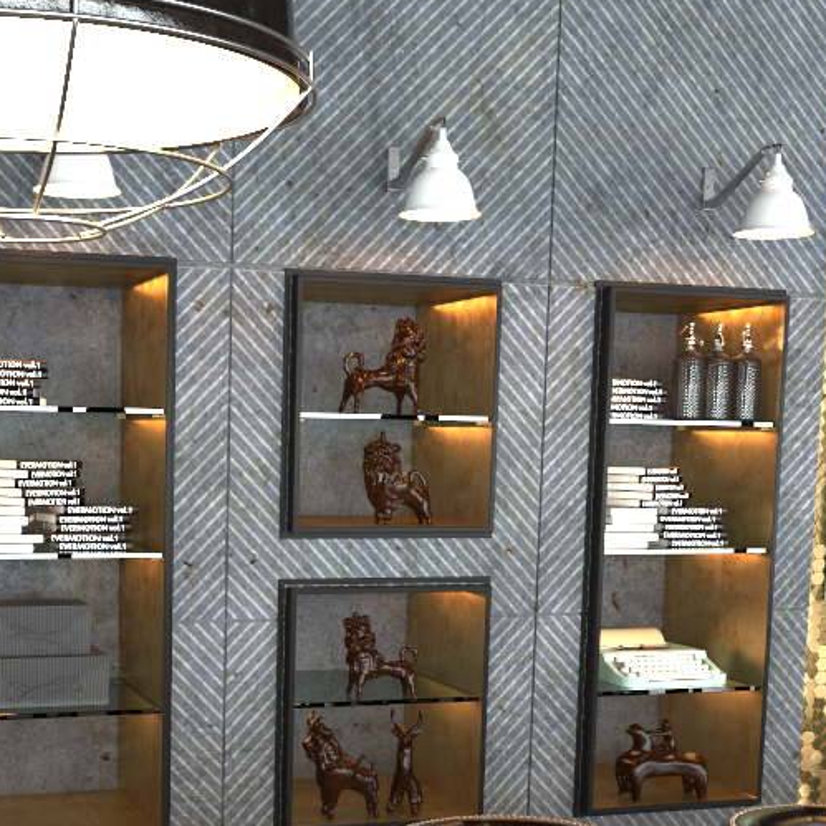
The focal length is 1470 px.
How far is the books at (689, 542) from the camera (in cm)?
531.4
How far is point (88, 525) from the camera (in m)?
4.702
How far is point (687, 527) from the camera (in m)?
5.297
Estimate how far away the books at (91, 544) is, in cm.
469.6
